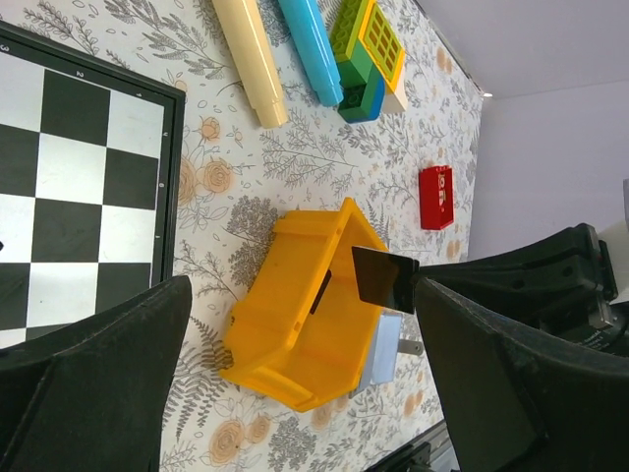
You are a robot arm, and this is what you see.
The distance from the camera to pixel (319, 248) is 33.0 cm.
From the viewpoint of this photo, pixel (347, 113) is 44.7 cm away.
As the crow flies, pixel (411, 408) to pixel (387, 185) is 39.1 cm.
